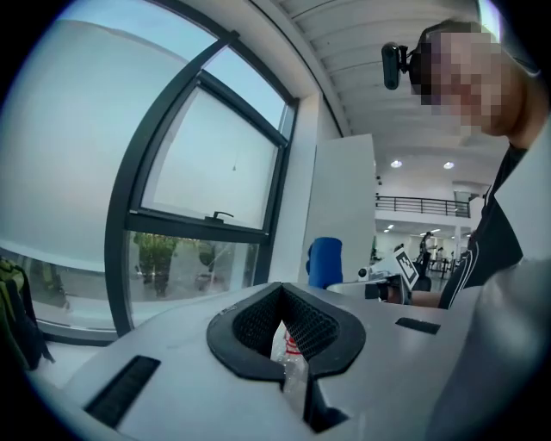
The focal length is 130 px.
1. What distance is point (249, 284) from the camera at (m)? Just the number.
1.037
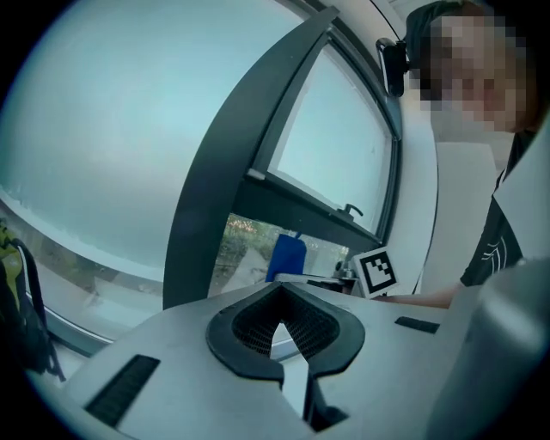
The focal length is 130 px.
2. What distance is point (248, 281) from the camera at (m)? Just the number.
0.396
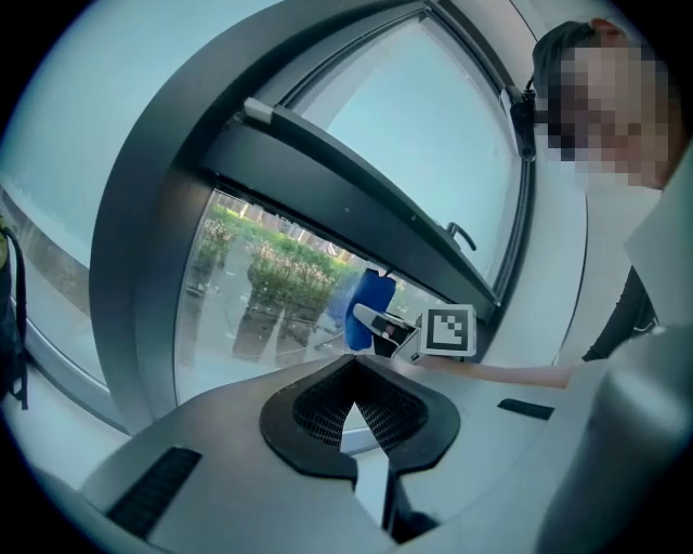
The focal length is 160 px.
3. What distance is point (306, 229) from the camera at (m)? Just the number.
0.281
